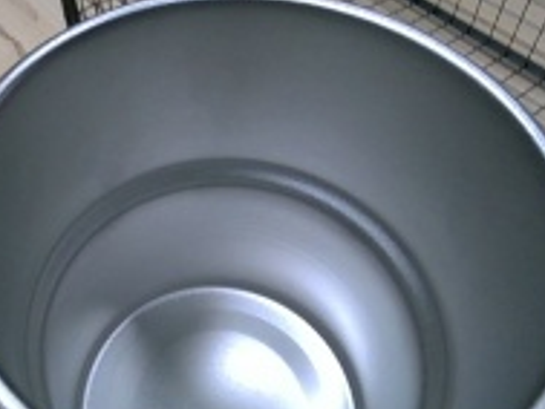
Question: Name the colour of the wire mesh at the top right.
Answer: Black or dark grey

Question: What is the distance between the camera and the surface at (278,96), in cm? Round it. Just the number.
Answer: 10

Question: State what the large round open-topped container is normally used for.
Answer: A container like this is normally used for holding things, such as a drink or other contents.

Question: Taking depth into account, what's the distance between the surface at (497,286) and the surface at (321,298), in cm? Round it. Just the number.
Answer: 4

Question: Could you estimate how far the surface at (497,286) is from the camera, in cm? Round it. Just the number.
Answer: 8

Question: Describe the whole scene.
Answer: The view looks down into a round, smooth metal container with a shiny rim and a ridge running around its inside. Its bottom is a bright, reflective circle. Dark wire mesh and a light brown surface can be seen beyond the rim at the top corners.

